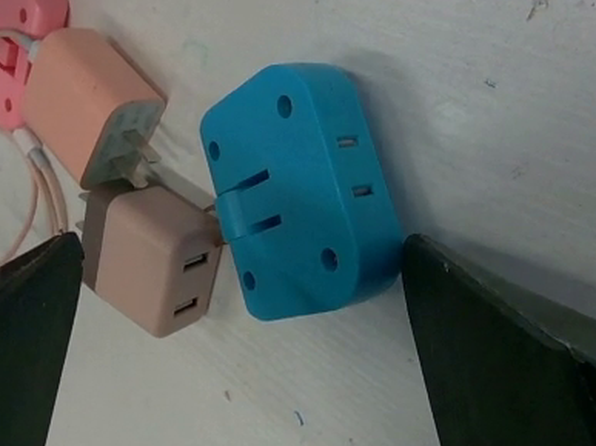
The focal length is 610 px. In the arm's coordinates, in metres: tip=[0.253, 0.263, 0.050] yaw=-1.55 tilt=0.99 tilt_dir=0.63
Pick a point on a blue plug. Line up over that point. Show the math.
Blue plug: pixel (311, 228)
Where the gripper would land: (281, 239)
Offset right in the image ≈ 0.011 m
Offset up in the image ≈ 0.005 m
Image right, in the arm's axes = (cos(yaw), sin(yaw)) = (cos(-1.55), sin(-1.55)) = (0.021, -1.000)
Image up, in the arm's axes = (-sin(yaw), cos(yaw)) = (1.000, 0.021)
Move = offset right · image right + offset up · image up = 0.011 · (0.021, -1.000) + 0.005 · (1.000, 0.021) = (0.005, -0.011) m
Goal = tip + move = (0.253, 0.263) + (0.005, -0.011) = (0.258, 0.252) m
Length of the move = √(0.005² + (-0.011)²) = 0.012 m
Lined up before moving (within 0.02 m)? 0.012 < 0.02, so yes
